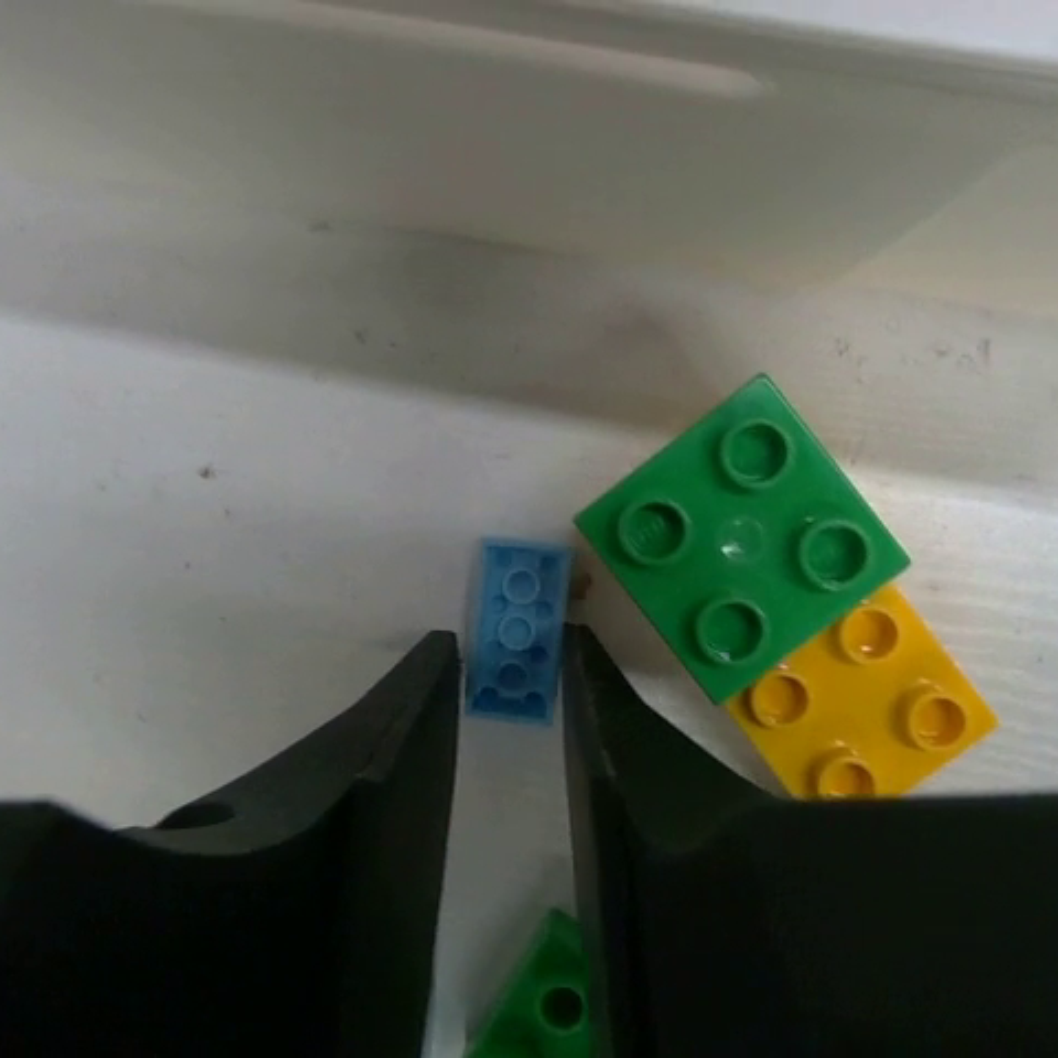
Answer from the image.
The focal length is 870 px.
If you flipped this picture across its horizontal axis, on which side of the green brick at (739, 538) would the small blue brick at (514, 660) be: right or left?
Left
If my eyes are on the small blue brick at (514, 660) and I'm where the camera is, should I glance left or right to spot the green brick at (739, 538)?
Right
